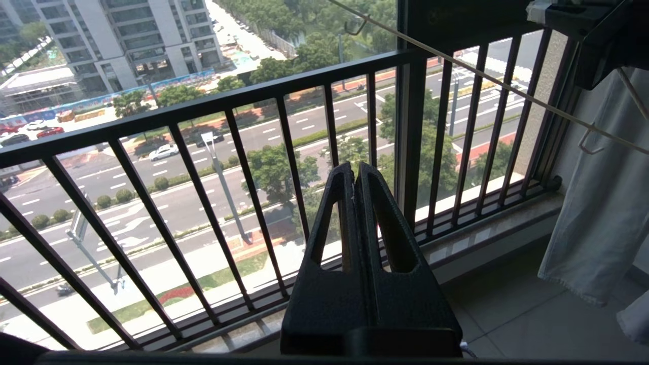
Query: i need the depth for point [474, 198]
Result: About 1.56 metres
Query: Tell me the depth offset from point [221, 305] to point [490, 300].
Result: About 0.23 metres
Query: Which has the lower depth value, point [611, 251] or point [560, 187]?
Result: Point [611, 251]
Query: Given point [239, 293] and point [608, 184], return the one farther from the camera.
Result: Point [239, 293]
